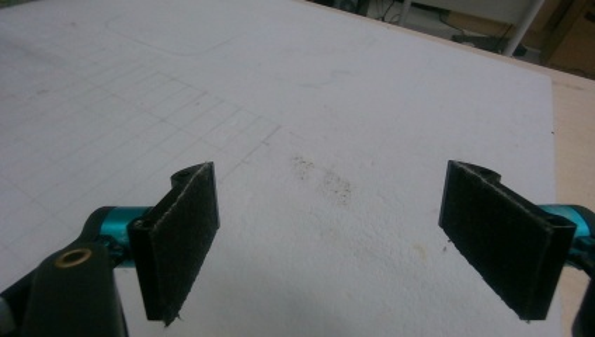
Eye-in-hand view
**Say the depth of point [250, 163].**
21.1 cm

**Roughly how much farther back than point [315, 315] is point [149, 134]?**
8.0 cm

**Now determine: point [256, 72] or point [268, 289], which is farther from the camera?**
point [256, 72]

**Say the depth of point [80, 226].**
16.7 cm

**From this vantage point, how far off is point [301, 252]?**
16.7 cm

**Roughly how far is point [80, 226] from point [256, 72] in the actual scene?**
19.9 cm

**What's the as-the-crow-flies distance from point [301, 252] to point [268, 289]?**
2.7 cm

